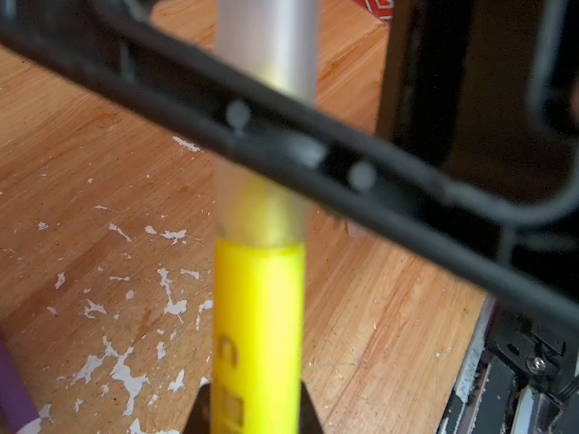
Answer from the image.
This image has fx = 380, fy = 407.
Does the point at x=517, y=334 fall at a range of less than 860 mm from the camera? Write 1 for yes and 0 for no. 1
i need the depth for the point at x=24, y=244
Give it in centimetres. About 26.1 cm from the camera.
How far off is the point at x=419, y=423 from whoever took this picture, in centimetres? 30.1 cm.
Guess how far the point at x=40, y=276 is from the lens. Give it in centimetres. That's 25.5 cm.
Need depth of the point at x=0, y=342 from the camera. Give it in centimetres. Looks like 22.4 cm.
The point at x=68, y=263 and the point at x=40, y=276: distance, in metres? roughly 0.020 m
